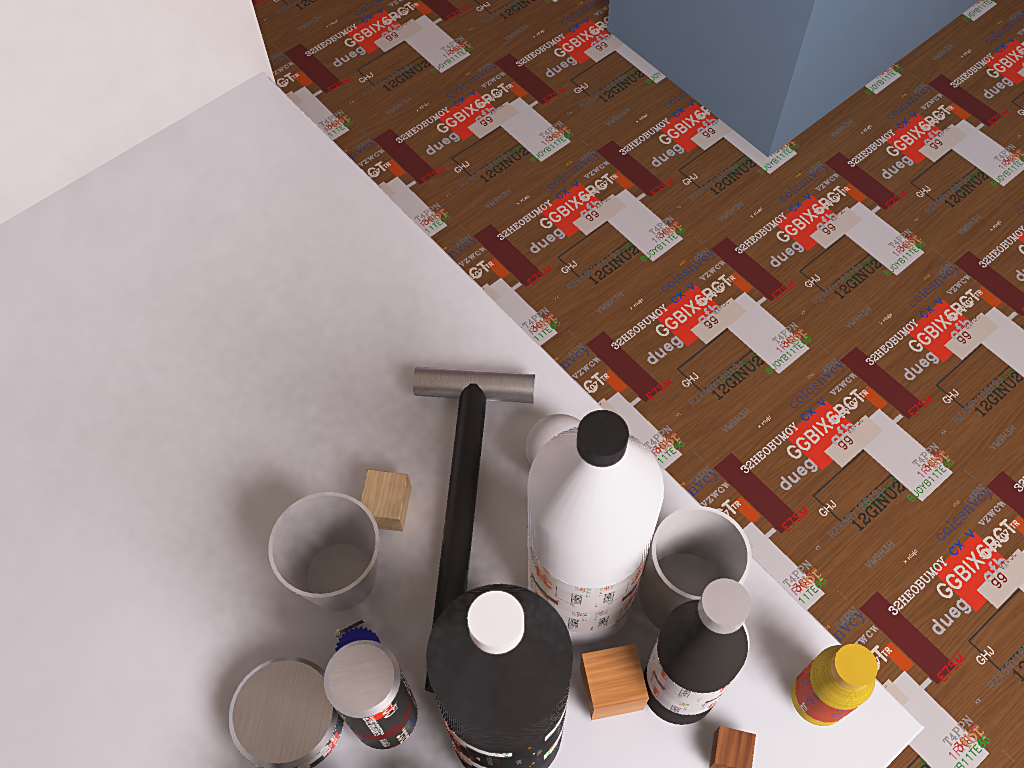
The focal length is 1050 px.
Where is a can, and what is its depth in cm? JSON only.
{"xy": [284, 715], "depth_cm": 80.5}
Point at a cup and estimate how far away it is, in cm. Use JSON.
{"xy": [326, 550], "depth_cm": 90.1}
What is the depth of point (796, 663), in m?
0.853
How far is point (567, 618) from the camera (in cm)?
80.0
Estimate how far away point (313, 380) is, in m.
0.985
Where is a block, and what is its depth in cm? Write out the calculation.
Pixel: (613, 681)
Edge pixels: (607, 649), (620, 714)
Size in pixels = sqrt((620 - 607)**2 + (714 - 649)**2) = 66 px
True size ~ 5.0 cm
Distance = focal length * true size / size in pixels = 1050 * 5.0 / 66 = 79.5 cm
